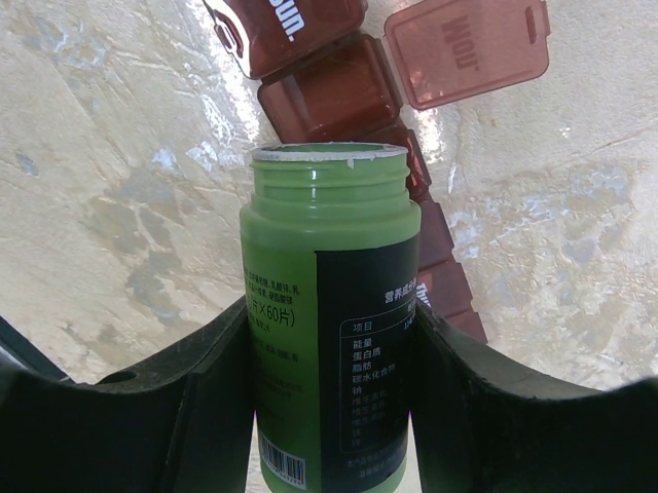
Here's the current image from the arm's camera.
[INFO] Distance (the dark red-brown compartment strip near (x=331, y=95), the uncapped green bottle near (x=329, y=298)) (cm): 6.6
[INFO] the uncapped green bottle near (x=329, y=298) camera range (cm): 9.3
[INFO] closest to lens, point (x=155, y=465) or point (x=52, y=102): point (x=155, y=465)
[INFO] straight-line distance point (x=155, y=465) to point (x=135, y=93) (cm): 12.6
